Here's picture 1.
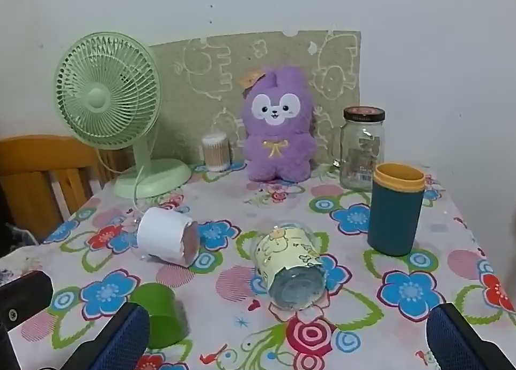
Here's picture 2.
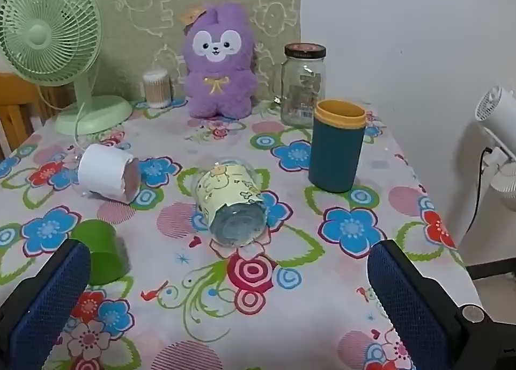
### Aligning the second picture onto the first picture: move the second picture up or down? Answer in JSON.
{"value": "down"}

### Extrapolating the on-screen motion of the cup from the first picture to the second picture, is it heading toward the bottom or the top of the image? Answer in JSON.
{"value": "the top"}

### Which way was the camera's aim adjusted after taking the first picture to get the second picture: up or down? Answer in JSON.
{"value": "down"}

